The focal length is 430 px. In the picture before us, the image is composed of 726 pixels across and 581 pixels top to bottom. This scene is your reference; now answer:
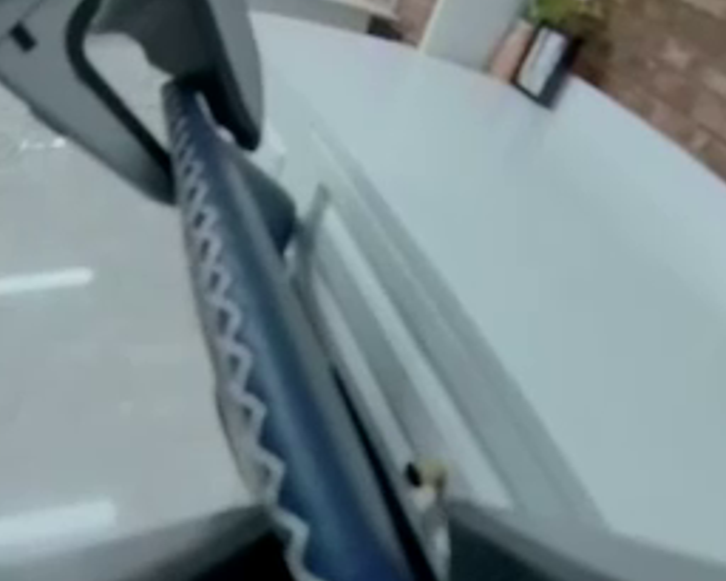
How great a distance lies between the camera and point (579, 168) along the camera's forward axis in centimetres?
52.1

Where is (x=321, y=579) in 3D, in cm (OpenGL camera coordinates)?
(-0.9, -6.2, -8.0)

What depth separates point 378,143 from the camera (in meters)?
0.366

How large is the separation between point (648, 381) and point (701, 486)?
0.072 metres

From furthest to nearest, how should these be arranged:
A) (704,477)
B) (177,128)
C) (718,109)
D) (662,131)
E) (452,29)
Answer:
1. (452,29)
2. (662,131)
3. (718,109)
4. (704,477)
5. (177,128)

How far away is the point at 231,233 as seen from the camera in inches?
4.34

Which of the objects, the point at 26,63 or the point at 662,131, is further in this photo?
the point at 662,131

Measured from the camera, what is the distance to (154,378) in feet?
3.009

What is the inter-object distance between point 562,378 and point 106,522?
2.757ft

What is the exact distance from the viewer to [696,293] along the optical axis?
1.161ft

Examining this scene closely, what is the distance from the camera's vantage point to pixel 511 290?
0.256 meters

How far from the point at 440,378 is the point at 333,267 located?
158 millimetres

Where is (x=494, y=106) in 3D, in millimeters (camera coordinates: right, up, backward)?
(209, 295, -628)

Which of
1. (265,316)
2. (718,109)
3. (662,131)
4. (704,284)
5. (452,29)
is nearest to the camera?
(265,316)

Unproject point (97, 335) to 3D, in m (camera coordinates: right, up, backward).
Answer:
(-0.649, -0.109, -0.940)

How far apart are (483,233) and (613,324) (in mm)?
113

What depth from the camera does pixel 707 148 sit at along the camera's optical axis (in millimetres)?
591

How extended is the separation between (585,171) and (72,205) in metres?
1.424

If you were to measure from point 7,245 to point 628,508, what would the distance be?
1455 mm

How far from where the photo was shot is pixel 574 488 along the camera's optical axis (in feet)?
0.562

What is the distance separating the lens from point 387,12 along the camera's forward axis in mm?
1270

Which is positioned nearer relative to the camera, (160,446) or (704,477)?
(704,477)

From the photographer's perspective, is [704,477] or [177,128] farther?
[704,477]
